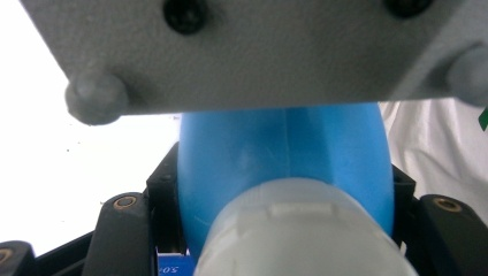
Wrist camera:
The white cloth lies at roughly 33.8 cm from the camera.
